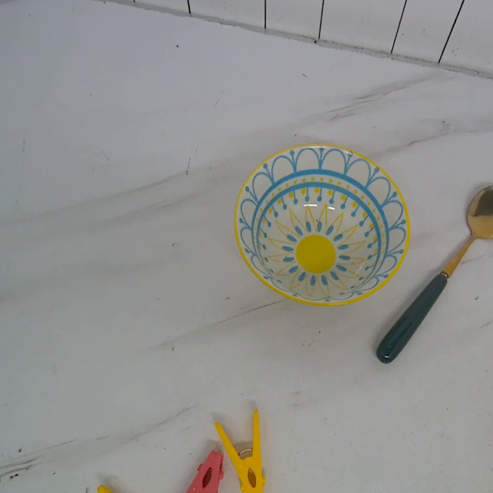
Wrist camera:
> Using clock directions with 12 straight ahead, is the dark green handle nearer 3 o'clock or 9 o'clock for someone in front of the camera facing it?
9 o'clock
> If the dark green handle is going to bump into the red clothespin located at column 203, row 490 by moving sideways, it has to move which way in the picture, right or left?
left
> With y growing downward, would a filter keeping objects whose y is smaller than the y of the dark green handle keep the red clothespin?
no
> From the camera's own point of view, is the patterned bowl located at column 323, row 223 toward its right or left?
right
> Does the part of the patterned bowl located at column 323, row 223 fall inside the right half of the frame?
yes
